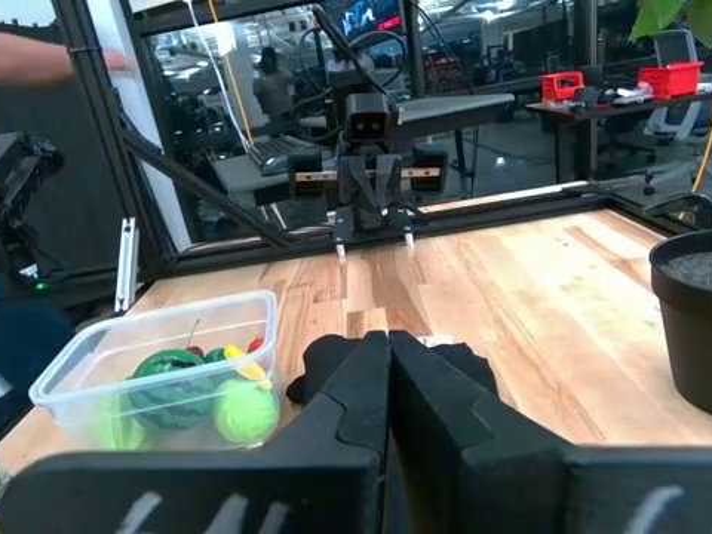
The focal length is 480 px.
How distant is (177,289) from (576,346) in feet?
1.823

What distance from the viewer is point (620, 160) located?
373.0 centimetres

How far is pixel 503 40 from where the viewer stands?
349.4 centimetres

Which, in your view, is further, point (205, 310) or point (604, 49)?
point (604, 49)

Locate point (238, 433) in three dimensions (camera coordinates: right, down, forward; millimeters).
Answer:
(-88, 124, 355)

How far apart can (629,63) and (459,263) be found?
3.299 metres

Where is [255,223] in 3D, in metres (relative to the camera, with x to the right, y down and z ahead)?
(-0.157, -0.068, 0.752)

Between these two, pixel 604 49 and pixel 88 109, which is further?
pixel 604 49

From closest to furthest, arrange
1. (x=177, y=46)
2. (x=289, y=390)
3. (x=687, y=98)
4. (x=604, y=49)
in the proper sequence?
1. (x=289, y=390)
2. (x=687, y=98)
3. (x=604, y=49)
4. (x=177, y=46)

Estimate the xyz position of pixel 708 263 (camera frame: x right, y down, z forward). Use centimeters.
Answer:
(25.4, -0.3, 34.9)

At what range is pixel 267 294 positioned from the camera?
16.59 inches

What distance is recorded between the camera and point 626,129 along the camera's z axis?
12.039 feet

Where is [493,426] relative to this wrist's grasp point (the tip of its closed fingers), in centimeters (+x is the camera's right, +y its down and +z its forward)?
(1.0, 0.2, -4.6)

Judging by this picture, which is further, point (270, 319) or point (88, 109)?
point (88, 109)

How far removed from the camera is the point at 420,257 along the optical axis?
68.7 centimetres

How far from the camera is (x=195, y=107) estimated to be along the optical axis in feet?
12.071

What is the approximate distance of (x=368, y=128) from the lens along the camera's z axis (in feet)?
1.878

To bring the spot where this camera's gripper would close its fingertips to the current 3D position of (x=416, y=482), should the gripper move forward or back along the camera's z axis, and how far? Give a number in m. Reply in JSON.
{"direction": "back", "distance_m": 0.030}

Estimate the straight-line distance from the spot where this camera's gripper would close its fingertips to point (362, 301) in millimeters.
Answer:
470

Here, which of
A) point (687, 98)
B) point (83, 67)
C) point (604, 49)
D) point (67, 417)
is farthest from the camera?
point (604, 49)

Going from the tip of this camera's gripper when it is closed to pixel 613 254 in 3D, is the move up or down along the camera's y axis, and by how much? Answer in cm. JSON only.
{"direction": "up", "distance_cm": 3.4}

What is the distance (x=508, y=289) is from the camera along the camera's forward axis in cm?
54.8

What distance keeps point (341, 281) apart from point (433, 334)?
0.657 feet

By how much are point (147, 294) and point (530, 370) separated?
0.574 metres

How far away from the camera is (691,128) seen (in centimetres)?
353.6

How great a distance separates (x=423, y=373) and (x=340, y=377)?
0.014 metres

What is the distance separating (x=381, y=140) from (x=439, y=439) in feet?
1.801
